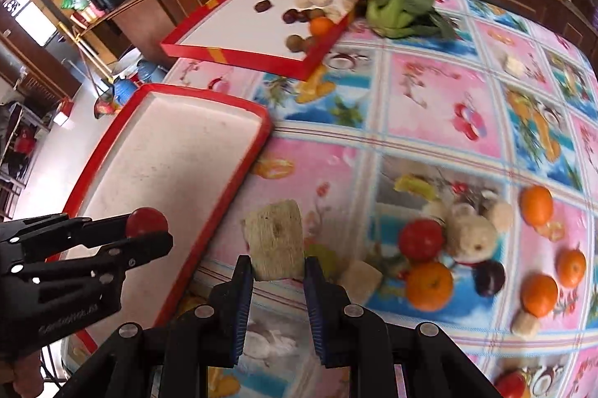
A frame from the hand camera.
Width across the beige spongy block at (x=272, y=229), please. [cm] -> 2.5 cm.
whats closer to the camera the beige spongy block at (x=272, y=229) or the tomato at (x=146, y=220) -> The beige spongy block.
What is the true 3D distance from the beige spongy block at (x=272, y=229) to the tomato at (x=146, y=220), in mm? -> 104 mm.
